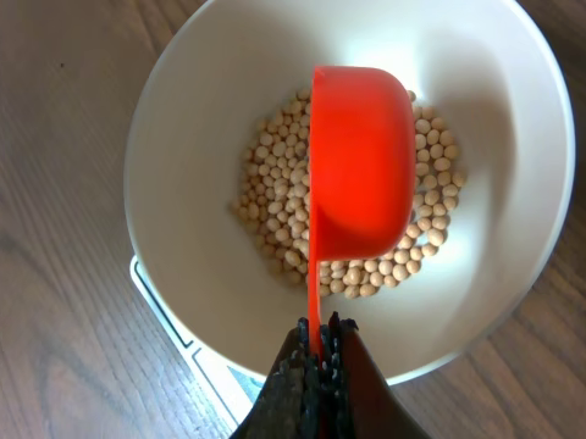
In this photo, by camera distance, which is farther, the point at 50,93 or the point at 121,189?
the point at 50,93

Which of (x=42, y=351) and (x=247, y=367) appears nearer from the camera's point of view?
(x=247, y=367)

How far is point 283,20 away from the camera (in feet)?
0.591

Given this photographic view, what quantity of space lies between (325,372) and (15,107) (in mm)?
396

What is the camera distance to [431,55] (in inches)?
6.74

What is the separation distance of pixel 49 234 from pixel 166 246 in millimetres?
205

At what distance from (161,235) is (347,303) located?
0.091 metres

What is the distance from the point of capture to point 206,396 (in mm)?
259

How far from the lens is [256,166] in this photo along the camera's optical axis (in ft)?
0.701

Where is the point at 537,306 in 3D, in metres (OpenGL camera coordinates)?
(0.129, -0.046, -0.201)

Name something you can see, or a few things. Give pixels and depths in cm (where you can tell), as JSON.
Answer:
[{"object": "beans", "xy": [272, 194], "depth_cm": 21.1}, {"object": "scoop", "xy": [360, 159], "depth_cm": 10.2}, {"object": "bowl", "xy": [175, 145], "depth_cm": 18.5}, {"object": "scale", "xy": [188, 335]}]

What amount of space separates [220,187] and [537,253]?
14.8 cm

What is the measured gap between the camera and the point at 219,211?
20.7 cm

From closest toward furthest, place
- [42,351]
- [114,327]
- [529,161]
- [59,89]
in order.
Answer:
[529,161] → [114,327] → [42,351] → [59,89]

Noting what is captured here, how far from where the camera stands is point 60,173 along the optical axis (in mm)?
328

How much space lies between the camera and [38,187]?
0.334 metres

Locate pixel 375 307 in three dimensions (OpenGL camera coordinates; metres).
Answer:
(0.038, -0.041, -0.182)

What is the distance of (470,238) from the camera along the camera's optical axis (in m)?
0.167
